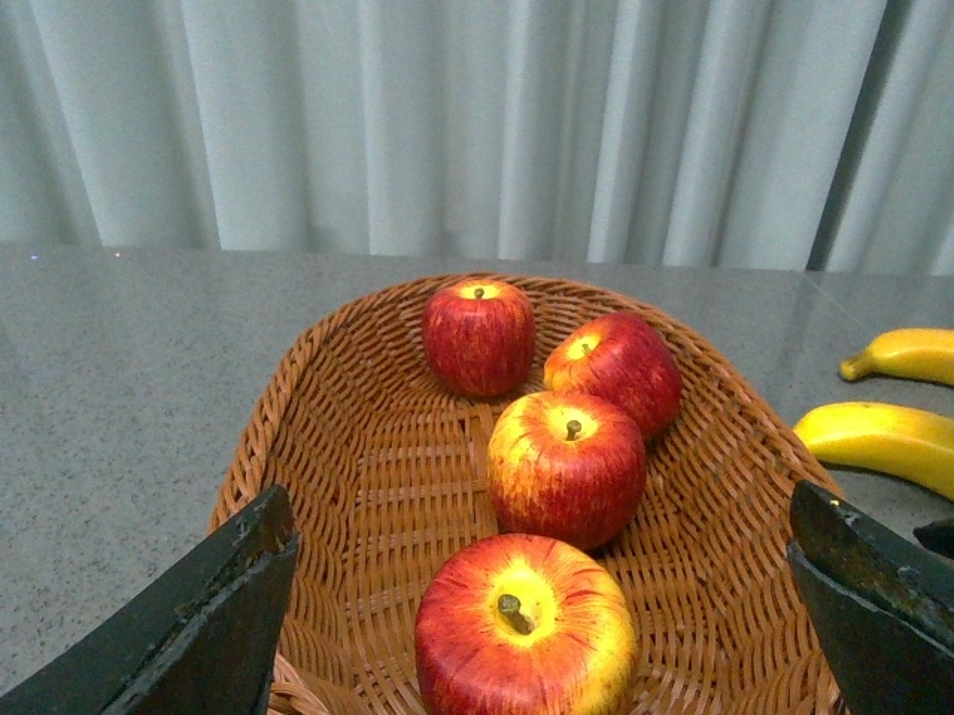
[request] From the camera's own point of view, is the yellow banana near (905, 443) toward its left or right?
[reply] right
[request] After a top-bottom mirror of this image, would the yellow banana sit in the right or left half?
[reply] right
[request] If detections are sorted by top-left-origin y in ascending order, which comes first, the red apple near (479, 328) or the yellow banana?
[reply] the red apple
